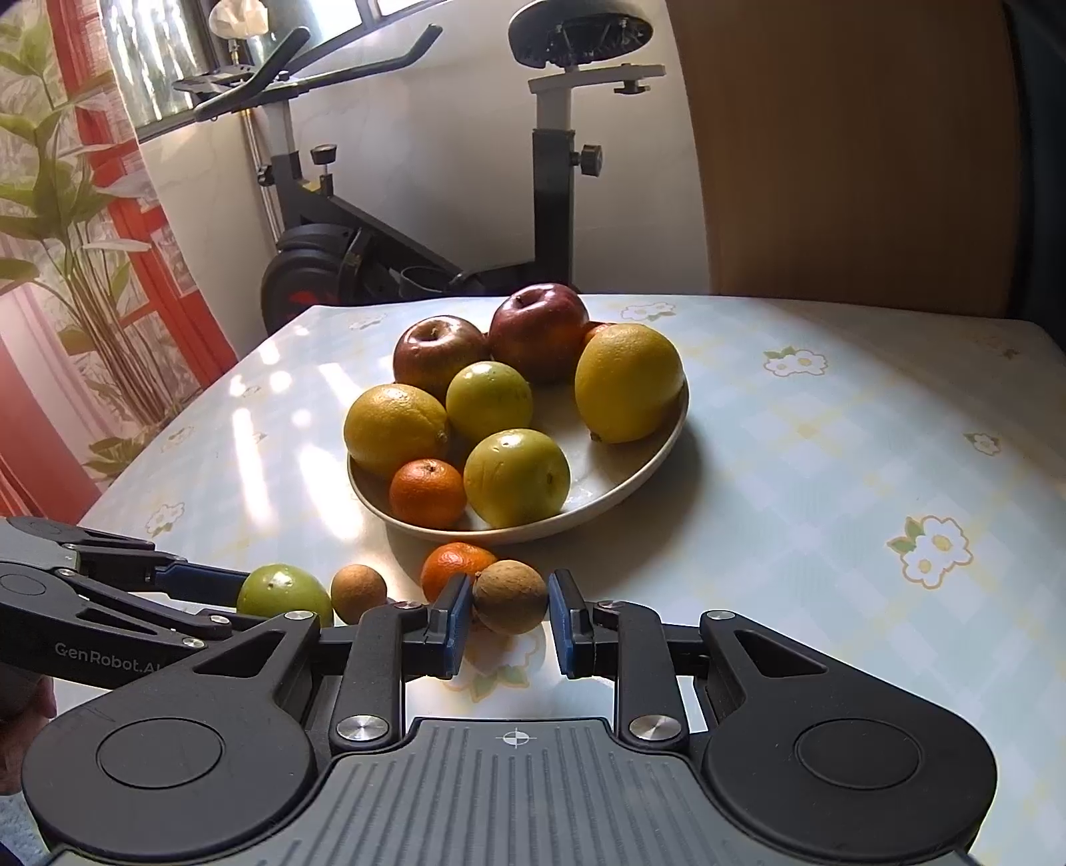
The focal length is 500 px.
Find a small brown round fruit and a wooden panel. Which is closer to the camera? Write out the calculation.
Small brown round fruit: at (510, 597), depth ≈ 13.8 cm
Wooden panel: at (853, 146), depth ≈ 26.6 cm
Compare the depths: 13.8 < 26.6
Closer to the camera: small brown round fruit
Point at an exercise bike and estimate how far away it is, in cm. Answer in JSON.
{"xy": [374, 246], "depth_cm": 89.5}
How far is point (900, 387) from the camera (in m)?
0.242
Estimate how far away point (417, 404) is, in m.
0.257
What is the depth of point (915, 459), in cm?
19.9
